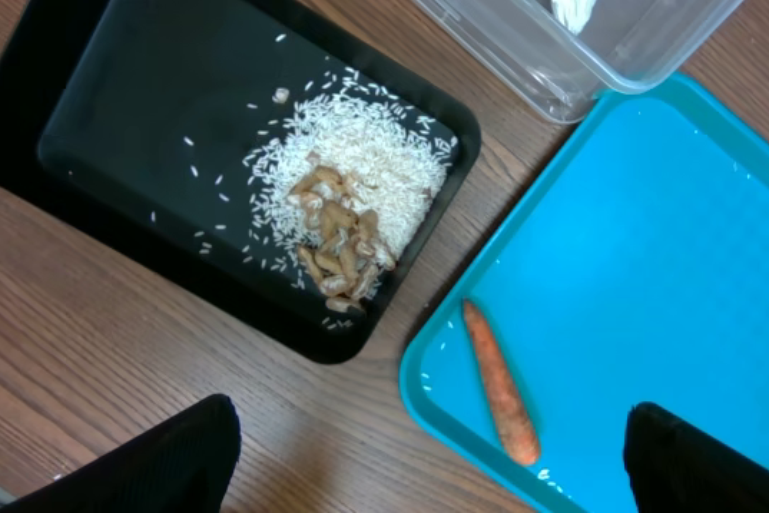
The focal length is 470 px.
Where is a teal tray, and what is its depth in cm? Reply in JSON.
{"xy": [676, 278], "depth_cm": 34.0}
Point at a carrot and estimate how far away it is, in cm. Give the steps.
Pixel: (507, 406)
Edge pixels: (466, 298), (528, 465)
Apparent size = √((528 − 466)² + (465 − 298)²) = 178 px
Real size ≈ 12.5 cm
Depth = focal length × real size / apparent size = 470 × 12.5 / 178 = 33.0 cm
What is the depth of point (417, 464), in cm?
35.1
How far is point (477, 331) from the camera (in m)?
0.324
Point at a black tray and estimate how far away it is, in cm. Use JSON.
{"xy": [80, 181], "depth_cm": 31.5}
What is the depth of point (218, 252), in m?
0.324
